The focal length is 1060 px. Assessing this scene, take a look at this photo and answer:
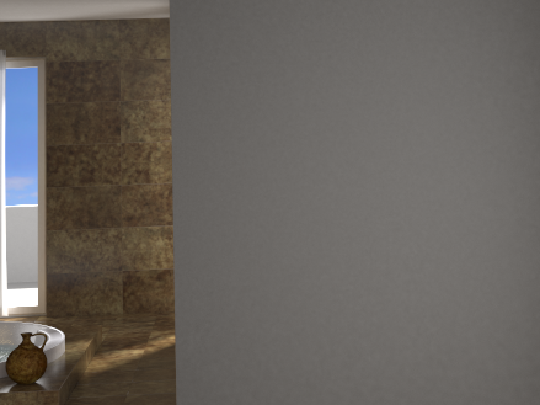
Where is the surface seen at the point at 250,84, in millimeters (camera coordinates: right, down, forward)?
(-101, -605, 5482)

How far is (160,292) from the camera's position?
9.37 metres

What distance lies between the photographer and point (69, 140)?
9.26 meters

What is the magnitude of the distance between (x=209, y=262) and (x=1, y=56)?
4416 millimetres

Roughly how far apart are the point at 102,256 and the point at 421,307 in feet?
14.2

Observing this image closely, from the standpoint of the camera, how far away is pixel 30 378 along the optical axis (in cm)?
628

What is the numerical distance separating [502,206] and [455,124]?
18.8 inches

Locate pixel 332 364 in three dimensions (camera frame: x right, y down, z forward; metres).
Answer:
(0.32, 0.79, 5.59)

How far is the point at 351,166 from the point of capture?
18.1 feet

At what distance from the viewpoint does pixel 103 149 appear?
365 inches

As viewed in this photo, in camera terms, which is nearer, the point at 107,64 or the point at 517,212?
the point at 517,212

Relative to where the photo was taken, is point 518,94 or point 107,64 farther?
point 107,64

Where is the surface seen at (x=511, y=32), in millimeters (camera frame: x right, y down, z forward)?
(1272, -883, 5517)

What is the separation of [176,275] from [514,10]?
2219 mm

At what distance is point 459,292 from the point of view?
559 centimetres

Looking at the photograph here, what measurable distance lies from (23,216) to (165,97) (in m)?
3.29

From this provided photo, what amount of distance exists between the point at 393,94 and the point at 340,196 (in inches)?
23.3

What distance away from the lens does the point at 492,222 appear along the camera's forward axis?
5.58 m

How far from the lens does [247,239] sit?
18.2 feet

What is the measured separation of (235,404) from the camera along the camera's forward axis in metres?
5.58

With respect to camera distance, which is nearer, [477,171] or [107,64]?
[477,171]
